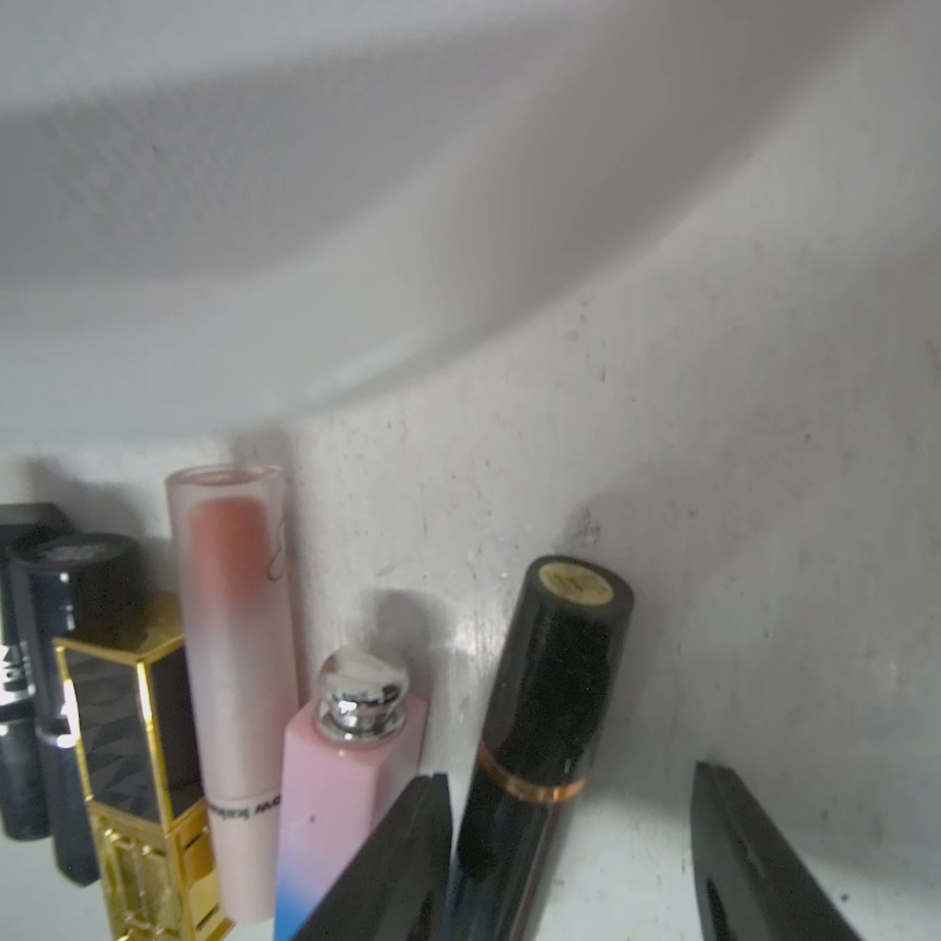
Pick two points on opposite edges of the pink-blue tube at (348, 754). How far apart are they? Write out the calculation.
Actual size ≈ 4.9 cm
Edge pixels: (277, 882), (399, 666)
Apparent size = √((399 − 277)² + (882 − 666)²) = 248 px
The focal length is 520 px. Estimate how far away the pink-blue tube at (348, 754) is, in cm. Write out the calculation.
Depth = focal length × actual size ÷ apparent size = 520 × 4.9 ÷ 248 = 10.3 cm
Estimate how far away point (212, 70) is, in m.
0.086
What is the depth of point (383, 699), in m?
0.098
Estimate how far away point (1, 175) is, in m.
0.101
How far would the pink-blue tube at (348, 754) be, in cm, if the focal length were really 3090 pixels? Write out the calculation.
Depth = focal length × actual size ÷ apparent size = 3090 × 4.9 ÷ 248 = 61.1 cm
